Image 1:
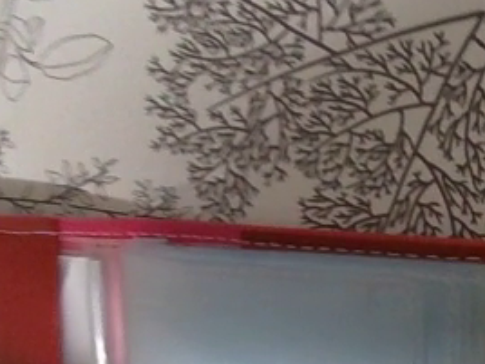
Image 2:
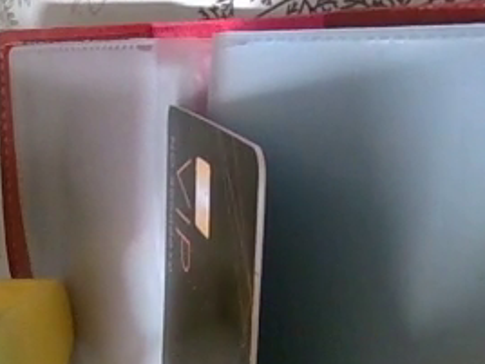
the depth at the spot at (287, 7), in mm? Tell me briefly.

Somewhere near 116 mm.

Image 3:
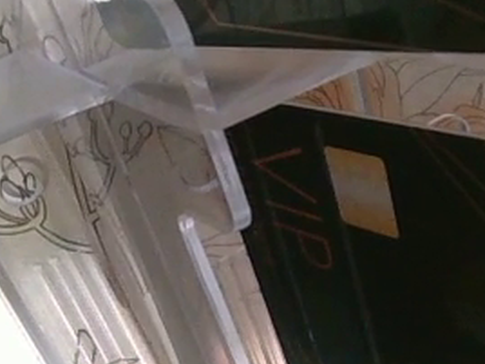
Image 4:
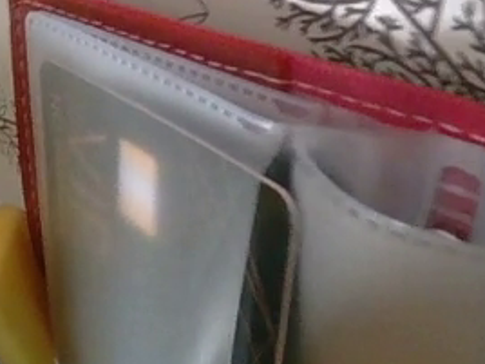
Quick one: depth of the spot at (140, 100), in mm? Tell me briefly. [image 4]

95 mm.

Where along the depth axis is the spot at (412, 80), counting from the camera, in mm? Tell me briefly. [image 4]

Depth: 73 mm.

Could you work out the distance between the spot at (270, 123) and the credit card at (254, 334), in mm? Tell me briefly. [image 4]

About 26 mm, straight-line.

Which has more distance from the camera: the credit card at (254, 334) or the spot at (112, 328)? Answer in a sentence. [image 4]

The spot at (112, 328), it's more distant.

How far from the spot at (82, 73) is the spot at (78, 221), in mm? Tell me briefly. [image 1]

Estimated: 30 mm.

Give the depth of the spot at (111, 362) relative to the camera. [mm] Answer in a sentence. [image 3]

The spot at (111, 362) sits about 134 mm away.

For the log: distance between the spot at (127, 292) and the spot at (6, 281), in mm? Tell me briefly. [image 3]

Somewhere around 22 mm.

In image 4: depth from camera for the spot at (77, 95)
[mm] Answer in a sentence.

Its depth is about 107 mm.

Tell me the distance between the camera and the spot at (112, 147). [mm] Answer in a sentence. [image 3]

It's roughly 119 mm from the lens.

